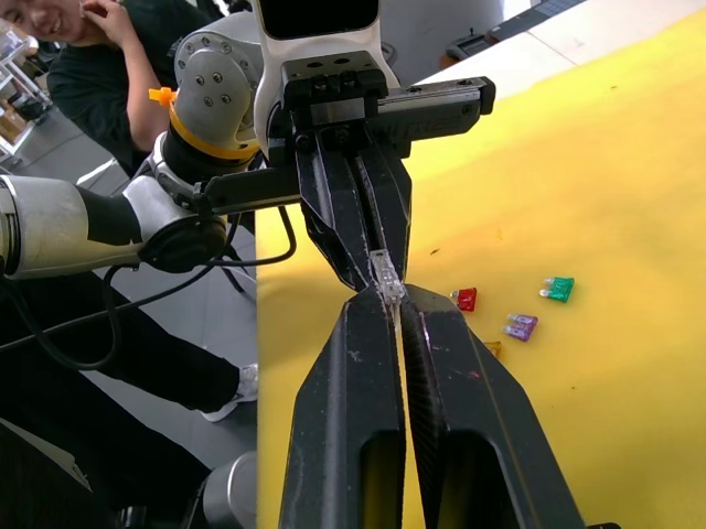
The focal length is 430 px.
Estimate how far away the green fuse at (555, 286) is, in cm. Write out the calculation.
Actual size ~ 1.8 cm
Opposite edges: (545, 284), (570, 291)
Apparent size = sqrt((570 - 545)**2 + (291 - 284)**2) = 26 px
Distance from the camera = focal length * actual size / apparent size = 430 * 1.8 / 26 = 29.8 cm
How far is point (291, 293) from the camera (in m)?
0.388
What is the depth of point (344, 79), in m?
0.144
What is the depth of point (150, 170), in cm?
31.2
